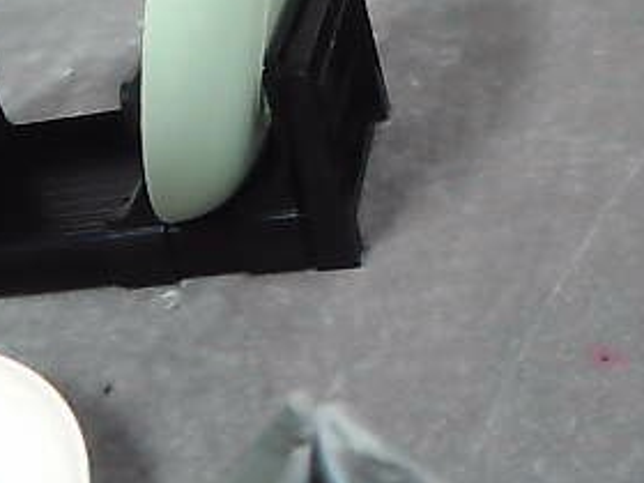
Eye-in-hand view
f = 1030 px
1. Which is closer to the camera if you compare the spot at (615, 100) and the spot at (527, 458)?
The spot at (527, 458) is closer to the camera.
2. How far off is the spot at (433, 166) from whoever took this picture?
It's 411 millimeters away.
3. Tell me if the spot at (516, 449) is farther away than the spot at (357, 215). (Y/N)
N
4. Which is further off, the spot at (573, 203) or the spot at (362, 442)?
The spot at (573, 203), I'd say.
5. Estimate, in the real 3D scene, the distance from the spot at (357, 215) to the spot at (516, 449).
Estimated: 137 millimeters.
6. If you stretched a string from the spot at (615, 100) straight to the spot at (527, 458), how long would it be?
Around 191 millimeters.
